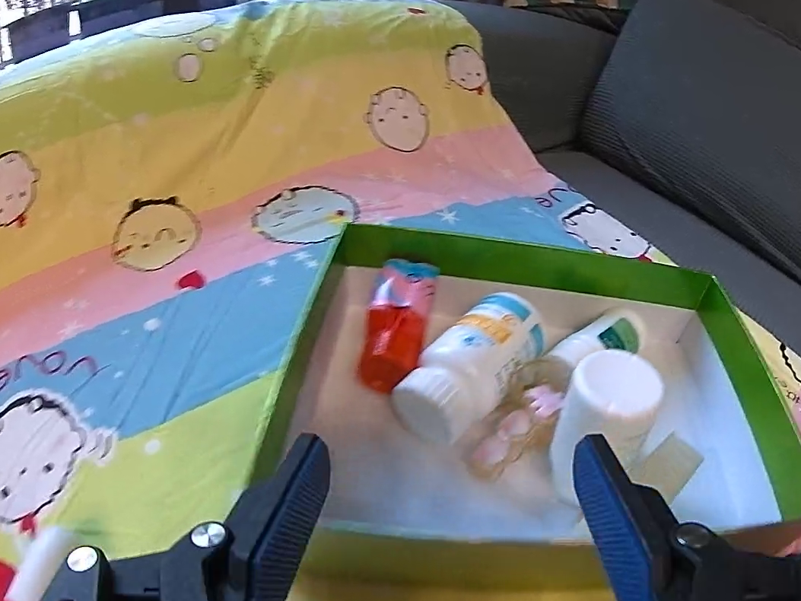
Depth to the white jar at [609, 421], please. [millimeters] Close to 188 millimeters.
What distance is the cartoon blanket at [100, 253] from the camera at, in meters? Estimated at 0.348 meters.
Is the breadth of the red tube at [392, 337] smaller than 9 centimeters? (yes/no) Yes
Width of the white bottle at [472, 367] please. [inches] About 2.0 inches, judging by the image.
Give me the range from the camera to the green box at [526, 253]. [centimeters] It's about 30.6 centimeters away.
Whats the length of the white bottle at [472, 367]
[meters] I'd guess 0.104 meters.
